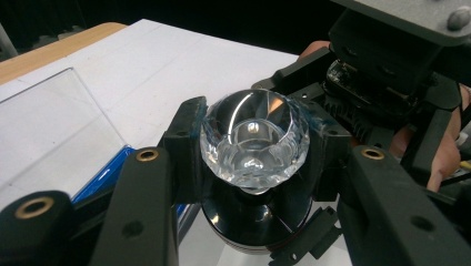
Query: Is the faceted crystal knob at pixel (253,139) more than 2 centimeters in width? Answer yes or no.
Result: Yes
